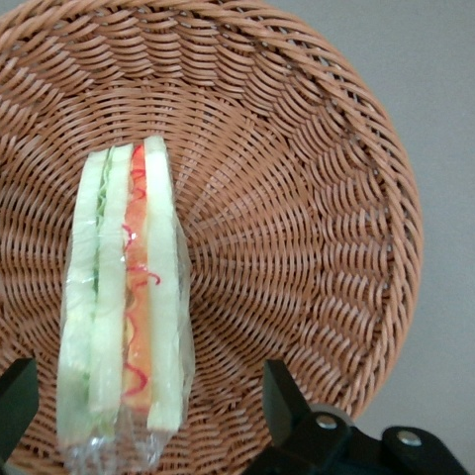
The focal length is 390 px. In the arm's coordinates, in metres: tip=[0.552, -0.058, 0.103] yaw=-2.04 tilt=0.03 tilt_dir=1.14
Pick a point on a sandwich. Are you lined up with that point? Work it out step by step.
Sandwich: at (125, 317)
Going straight down, the gripper lands at: (153, 365)
Offset right in the image ~ -0.010 m
Offset up in the image ~ 0.023 m
Image right, in the arm's axes = (cos(yaw), sin(yaw)) = (cos(-2.04), sin(-2.04)) = (-0.452, -0.892)
Image up, in the arm's axes = (-sin(yaw), cos(yaw)) = (0.892, -0.452)
Move = offset right * image right + offset up * image up = -0.010 * (-0.452, -0.892) + 0.023 * (0.892, -0.452) = (0.025, -0.001) m
Target = tip + move = (0.552, -0.058) + (0.025, -0.001) = (0.577, -0.059) m
Length of the move = sqrt(0.025**2 + (-0.001)**2) = 0.025 m
Lined up (within 0.02 m)? 0.025 >= 0.02, so no
